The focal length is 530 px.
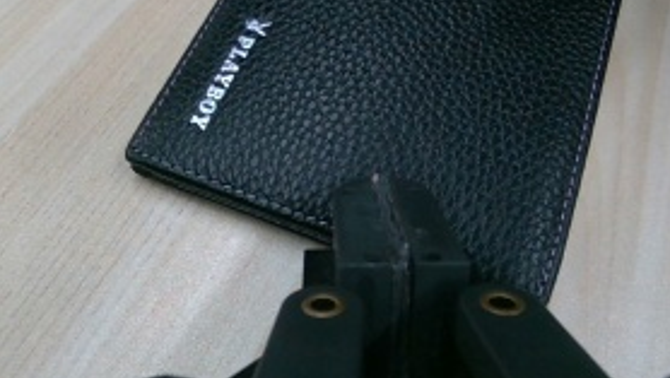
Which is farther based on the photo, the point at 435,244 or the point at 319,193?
the point at 319,193

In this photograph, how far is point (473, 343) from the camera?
0.203ft

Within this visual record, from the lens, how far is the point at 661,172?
136mm

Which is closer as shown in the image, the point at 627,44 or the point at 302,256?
the point at 302,256

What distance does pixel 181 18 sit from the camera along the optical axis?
15.2 centimetres

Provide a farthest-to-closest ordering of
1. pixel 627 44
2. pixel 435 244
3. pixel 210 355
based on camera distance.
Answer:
1. pixel 627 44
2. pixel 210 355
3. pixel 435 244

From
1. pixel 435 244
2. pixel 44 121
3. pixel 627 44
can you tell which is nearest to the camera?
pixel 435 244

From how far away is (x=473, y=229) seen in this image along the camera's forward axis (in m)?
0.117

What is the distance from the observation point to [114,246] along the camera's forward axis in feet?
0.394

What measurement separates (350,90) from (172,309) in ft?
0.219

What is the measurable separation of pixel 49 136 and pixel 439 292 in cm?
10.9

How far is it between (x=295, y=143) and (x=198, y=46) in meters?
0.038

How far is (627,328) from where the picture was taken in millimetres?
117

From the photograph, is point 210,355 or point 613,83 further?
point 613,83

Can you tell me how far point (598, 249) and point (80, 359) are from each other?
0.120 meters

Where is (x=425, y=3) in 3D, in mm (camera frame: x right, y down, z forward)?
(25, -52, 145)

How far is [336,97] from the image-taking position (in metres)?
0.130

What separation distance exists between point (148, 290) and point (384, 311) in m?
0.064

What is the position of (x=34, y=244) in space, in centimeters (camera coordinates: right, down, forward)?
(-6.9, 1.3, 12.0)

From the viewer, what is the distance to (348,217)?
0.284 feet

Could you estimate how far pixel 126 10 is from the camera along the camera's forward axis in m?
0.152

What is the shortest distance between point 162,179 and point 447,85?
0.074 metres

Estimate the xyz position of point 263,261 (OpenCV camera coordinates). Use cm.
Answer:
(-1.6, 1.7, 12.0)
